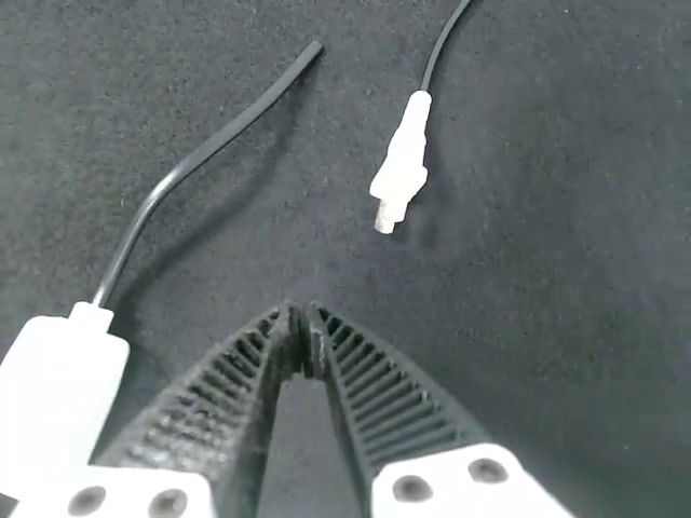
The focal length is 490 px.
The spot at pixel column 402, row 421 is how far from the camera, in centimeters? 8.7 cm
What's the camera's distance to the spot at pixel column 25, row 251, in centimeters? 17.3 cm
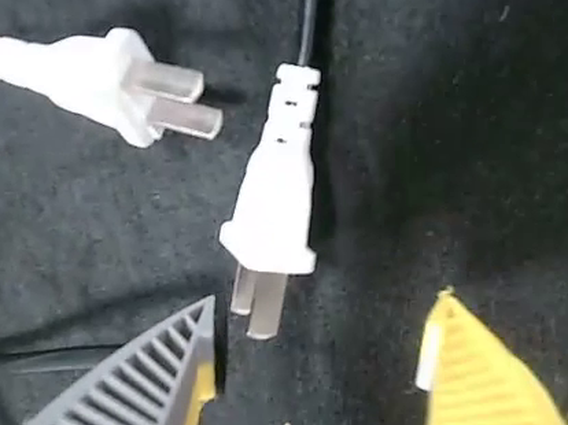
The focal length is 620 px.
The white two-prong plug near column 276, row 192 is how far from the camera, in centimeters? 12.6 cm
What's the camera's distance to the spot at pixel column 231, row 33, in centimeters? 12.7 cm
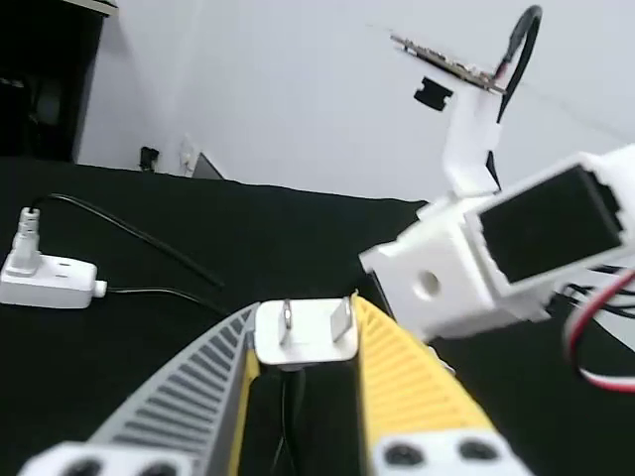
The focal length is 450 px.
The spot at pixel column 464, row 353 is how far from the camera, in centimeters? 41.5 cm
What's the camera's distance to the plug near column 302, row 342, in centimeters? 10.6 cm
